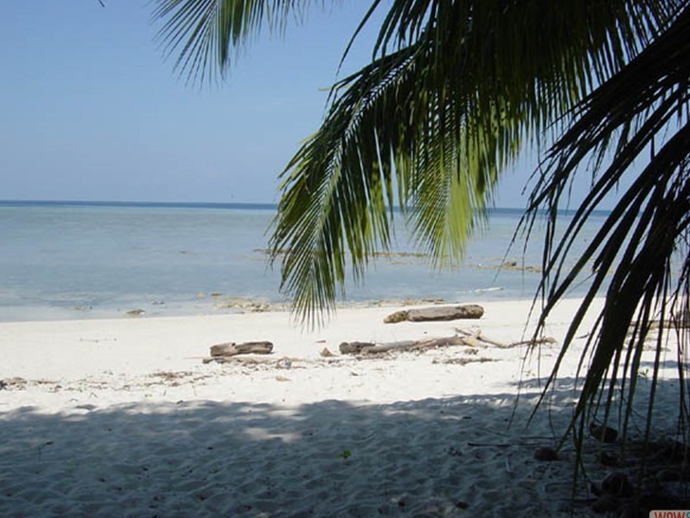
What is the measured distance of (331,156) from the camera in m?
4.18

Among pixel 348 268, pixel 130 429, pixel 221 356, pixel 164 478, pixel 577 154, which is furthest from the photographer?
pixel 348 268

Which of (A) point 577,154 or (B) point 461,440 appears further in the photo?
(B) point 461,440

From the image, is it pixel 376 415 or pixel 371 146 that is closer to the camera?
pixel 371 146

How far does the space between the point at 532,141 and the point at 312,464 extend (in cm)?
225

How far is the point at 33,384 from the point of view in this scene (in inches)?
280

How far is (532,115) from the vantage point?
11.1ft

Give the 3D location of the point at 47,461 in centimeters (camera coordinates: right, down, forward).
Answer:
(-182, 124, 441)

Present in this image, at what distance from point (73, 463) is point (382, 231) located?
2351 mm

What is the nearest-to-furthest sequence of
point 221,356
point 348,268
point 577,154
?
1. point 577,154
2. point 221,356
3. point 348,268

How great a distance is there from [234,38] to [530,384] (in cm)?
426

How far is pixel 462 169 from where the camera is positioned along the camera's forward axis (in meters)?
4.78

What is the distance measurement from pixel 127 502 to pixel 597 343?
8.98 feet

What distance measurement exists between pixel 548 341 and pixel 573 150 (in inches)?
265

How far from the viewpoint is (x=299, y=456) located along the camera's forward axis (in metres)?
4.41

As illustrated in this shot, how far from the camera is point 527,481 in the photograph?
378 cm

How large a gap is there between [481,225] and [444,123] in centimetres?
202

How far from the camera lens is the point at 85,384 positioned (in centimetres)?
721

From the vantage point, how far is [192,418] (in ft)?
17.8

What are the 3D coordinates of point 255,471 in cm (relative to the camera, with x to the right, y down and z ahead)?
(-52, 123, 417)

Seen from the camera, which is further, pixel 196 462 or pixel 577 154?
pixel 196 462

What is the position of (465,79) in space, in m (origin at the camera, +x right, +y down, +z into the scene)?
(0.52, -0.77, 3.03)

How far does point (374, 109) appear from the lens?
4052mm
